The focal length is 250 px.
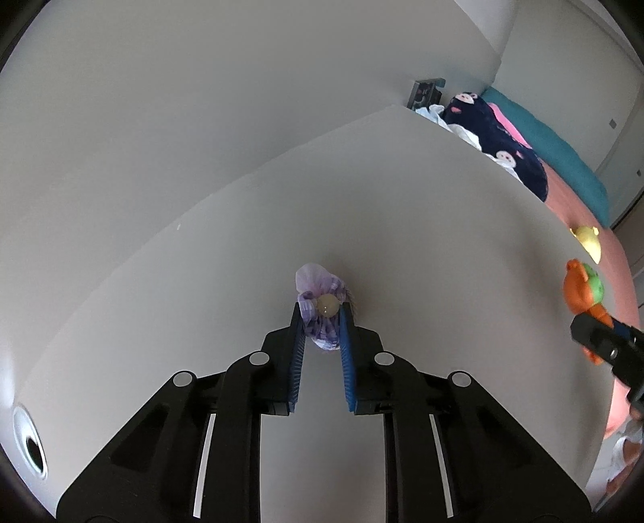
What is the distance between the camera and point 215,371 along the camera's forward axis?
0.108 meters

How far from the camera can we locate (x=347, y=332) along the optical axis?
93 millimetres

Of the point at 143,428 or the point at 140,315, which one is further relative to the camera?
the point at 140,315

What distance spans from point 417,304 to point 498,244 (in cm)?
11.6

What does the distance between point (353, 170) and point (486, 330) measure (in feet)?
0.538

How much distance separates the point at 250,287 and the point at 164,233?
0.240 ft

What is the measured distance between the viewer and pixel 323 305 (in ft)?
0.378

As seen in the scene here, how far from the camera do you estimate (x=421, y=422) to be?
0.051 m

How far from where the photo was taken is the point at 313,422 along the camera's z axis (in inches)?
4.02

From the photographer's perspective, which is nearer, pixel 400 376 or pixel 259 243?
pixel 400 376

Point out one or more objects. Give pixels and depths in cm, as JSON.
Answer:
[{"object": "small crumpled purple wrapper", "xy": [319, 298], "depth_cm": 11.7}, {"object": "wall", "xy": [201, 120], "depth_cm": 11.4}, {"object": "white table", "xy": [403, 241], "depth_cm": 16.8}]

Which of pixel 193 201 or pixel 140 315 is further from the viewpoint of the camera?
pixel 193 201

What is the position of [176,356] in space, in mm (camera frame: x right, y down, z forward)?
(-78, 52, 107)

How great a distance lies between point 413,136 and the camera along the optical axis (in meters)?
0.260

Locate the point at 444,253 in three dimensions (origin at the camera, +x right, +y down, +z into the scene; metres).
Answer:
(0.089, -0.003, 0.169)

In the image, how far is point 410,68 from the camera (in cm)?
26.5

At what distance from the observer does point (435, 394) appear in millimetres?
65

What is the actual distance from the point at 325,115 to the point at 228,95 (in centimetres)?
11.3
